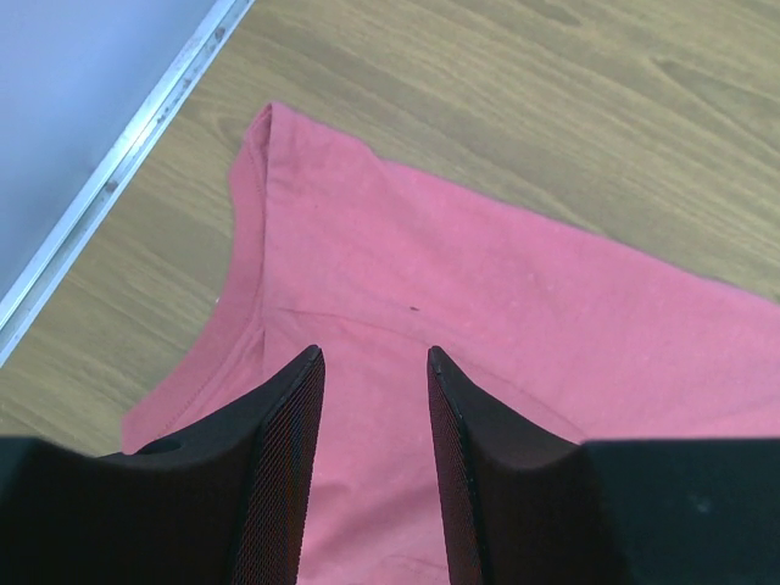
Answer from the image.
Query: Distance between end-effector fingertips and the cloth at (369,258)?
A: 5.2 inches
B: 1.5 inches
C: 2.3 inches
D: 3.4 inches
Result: A: 5.2 inches
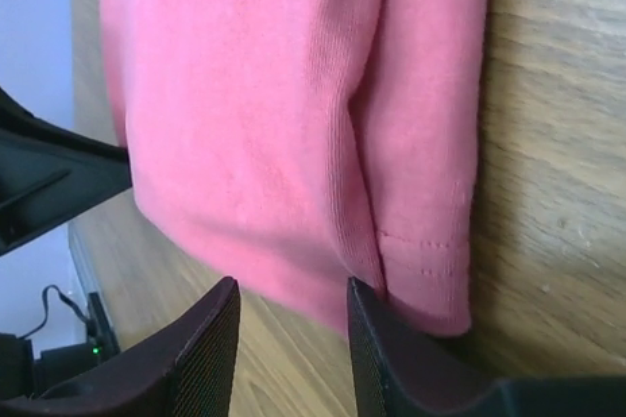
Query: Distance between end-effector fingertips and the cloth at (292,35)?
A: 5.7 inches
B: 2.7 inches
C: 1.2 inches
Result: B: 2.7 inches
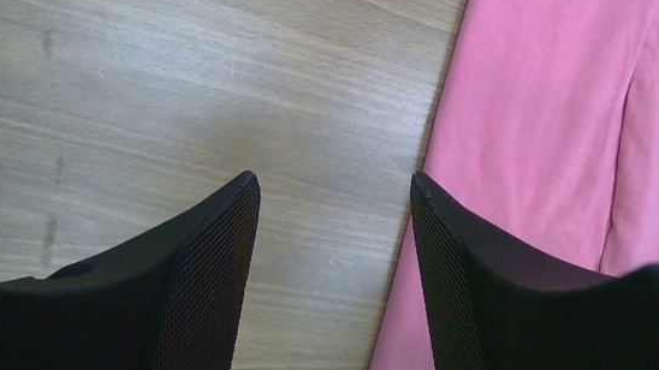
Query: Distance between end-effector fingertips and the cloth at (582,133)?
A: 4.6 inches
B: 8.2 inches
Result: B: 8.2 inches
